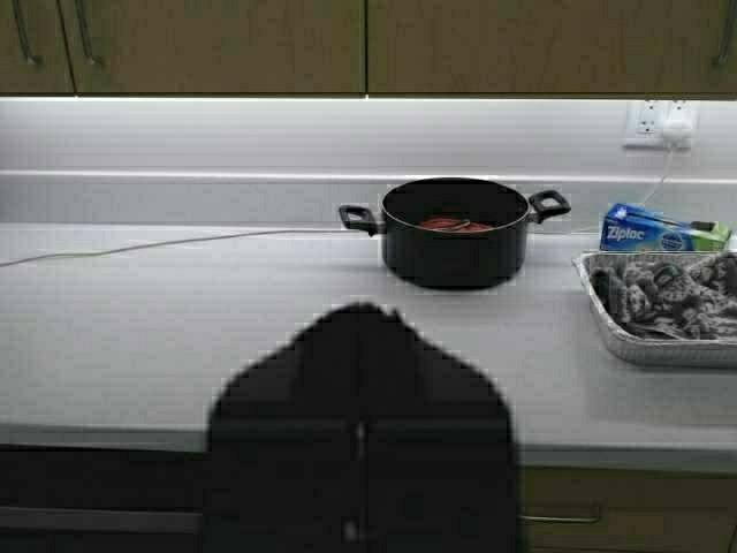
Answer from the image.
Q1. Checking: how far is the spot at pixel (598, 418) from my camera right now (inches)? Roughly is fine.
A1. Maybe 34in.

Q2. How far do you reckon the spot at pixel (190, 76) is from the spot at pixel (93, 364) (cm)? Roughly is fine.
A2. Roughly 39cm in a straight line.

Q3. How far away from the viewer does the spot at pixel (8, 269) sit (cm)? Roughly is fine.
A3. It's roughly 127cm from the lens.

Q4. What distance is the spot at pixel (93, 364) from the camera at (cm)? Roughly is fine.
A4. Maybe 101cm.

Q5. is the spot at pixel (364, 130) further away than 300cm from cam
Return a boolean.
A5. false

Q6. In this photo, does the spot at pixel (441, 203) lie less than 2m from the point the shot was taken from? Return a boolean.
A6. true

